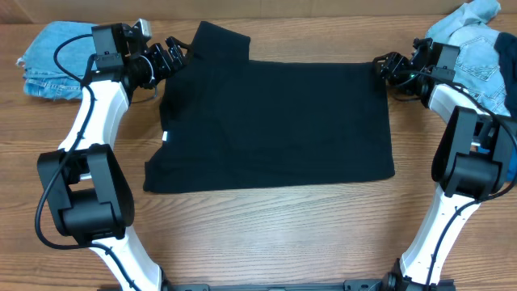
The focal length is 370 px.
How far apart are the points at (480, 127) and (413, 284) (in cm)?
30.3
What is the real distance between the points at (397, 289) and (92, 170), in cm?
57.2
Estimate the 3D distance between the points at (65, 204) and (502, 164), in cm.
63.5
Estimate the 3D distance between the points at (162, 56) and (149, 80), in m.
0.057
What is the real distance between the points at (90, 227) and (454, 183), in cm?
54.1
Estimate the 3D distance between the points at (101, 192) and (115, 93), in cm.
19.3
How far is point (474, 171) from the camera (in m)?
0.565
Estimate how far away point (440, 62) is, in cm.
79.9
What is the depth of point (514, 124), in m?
0.562
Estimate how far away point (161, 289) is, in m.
0.682
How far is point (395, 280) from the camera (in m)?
0.700
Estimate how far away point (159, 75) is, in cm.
79.3
